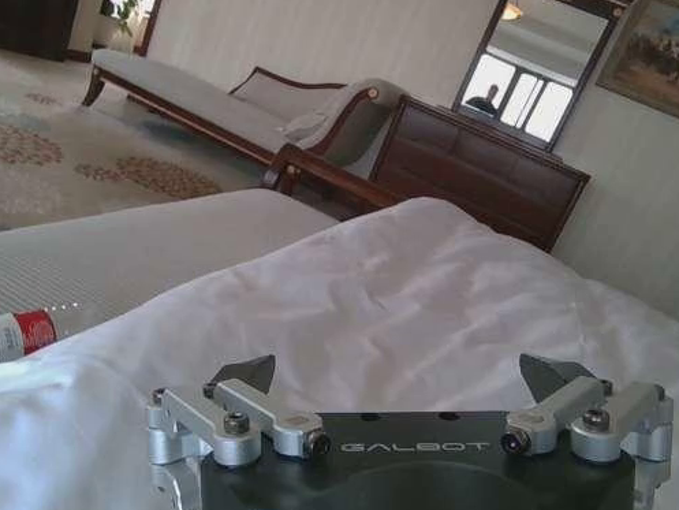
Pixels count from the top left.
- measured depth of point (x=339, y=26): 11.6 feet
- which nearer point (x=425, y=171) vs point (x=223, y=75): Point (x=425, y=171)
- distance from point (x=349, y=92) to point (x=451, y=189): 2.6 feet
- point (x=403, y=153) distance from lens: 10.1 feet
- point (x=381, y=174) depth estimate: 10.3 feet
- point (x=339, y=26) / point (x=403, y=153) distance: 3.6 feet
